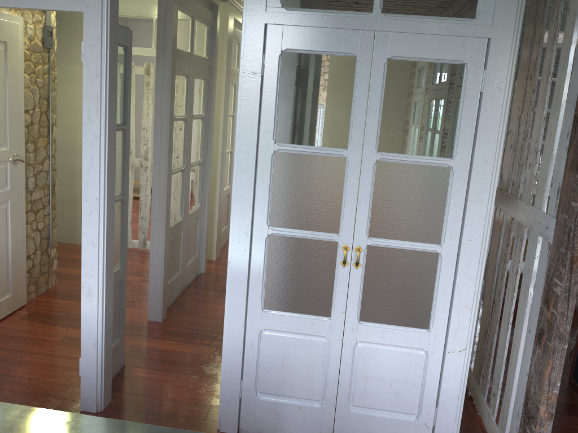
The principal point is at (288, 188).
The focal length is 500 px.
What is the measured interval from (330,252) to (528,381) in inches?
44.3

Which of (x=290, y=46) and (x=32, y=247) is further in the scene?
(x=32, y=247)

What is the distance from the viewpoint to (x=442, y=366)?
2580 mm

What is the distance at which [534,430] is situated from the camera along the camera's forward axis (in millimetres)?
2284

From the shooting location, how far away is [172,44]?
12.0 feet

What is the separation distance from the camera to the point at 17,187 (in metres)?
3.86

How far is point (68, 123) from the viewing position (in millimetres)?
5566

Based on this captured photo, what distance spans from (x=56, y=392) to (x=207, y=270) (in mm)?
2373

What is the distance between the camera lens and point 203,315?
4.20 m

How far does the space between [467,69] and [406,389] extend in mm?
1644

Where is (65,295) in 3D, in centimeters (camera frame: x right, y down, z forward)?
(-195, 94, 437)

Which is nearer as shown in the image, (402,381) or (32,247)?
(402,381)

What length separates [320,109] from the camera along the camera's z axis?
2.44m

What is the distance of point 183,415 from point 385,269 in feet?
4.78

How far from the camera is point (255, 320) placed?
2.64 m

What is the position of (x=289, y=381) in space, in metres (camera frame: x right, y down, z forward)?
(0.00, 1.04, 2.69)

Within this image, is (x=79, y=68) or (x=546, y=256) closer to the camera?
(x=546, y=256)

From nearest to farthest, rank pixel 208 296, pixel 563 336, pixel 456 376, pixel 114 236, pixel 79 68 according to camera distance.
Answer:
1. pixel 563 336
2. pixel 456 376
3. pixel 114 236
4. pixel 208 296
5. pixel 79 68

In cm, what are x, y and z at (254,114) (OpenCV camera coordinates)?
(-17, -36, 245)

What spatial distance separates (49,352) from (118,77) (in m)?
1.97

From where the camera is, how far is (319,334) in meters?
2.61

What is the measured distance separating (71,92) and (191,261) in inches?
93.7

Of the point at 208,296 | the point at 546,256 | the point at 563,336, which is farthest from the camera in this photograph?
the point at 208,296
